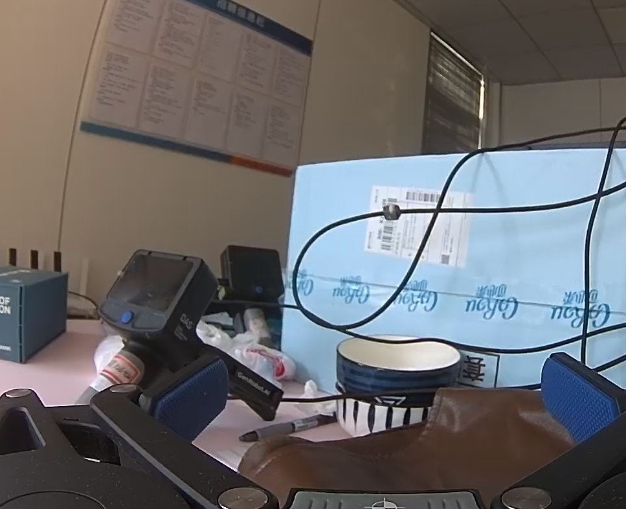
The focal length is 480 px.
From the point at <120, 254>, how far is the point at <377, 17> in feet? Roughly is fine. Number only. 7
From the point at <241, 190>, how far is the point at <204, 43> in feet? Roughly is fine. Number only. 2
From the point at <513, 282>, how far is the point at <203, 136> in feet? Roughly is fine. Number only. 6
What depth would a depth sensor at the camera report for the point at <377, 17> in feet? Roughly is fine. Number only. 9
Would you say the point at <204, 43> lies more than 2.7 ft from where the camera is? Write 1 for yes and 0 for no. 1
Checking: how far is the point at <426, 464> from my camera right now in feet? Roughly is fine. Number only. 1
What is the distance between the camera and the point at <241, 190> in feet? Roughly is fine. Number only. 7
